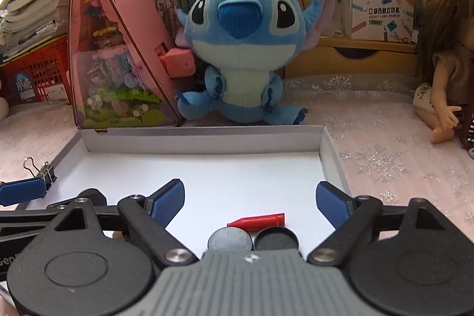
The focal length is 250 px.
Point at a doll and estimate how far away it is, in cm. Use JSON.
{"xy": [453, 70], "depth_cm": 27.3}
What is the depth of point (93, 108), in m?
0.319
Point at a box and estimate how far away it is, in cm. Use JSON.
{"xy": [201, 137], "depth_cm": 26.3}
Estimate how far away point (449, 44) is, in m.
0.261
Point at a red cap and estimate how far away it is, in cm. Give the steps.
Location: (258, 220)
Edges: (231, 227), (285, 220)
Apparent span = sqrt((285 - 231)^2 + (227 - 220)^2) = 54 px
Physical span ≈ 4.2 cm
Distance = focal length * physical span / apparent span = 250 * 4.2 / 54 = 19.4 cm
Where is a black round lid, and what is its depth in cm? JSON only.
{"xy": [276, 239], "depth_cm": 17.4}
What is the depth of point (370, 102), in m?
0.350
